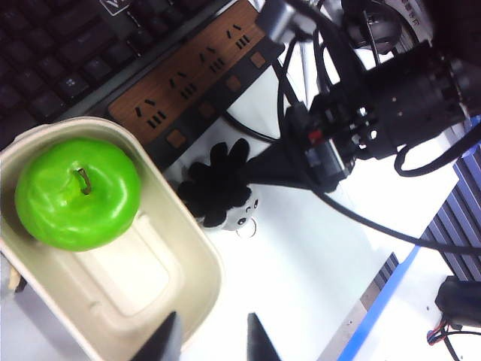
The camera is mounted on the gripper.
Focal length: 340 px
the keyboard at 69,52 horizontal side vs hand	left
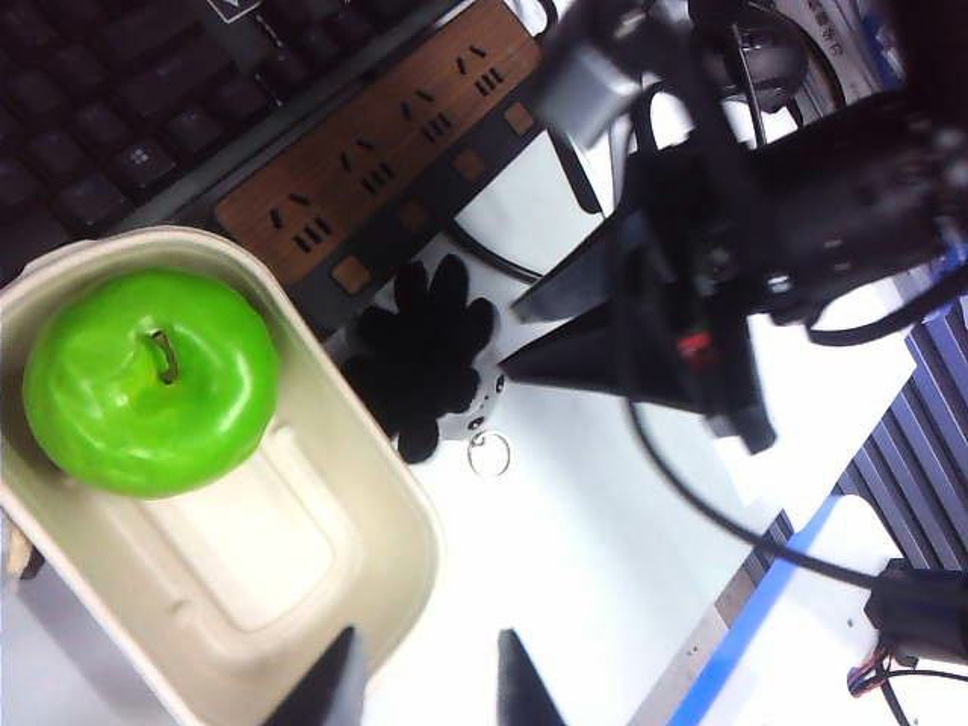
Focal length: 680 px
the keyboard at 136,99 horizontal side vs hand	left
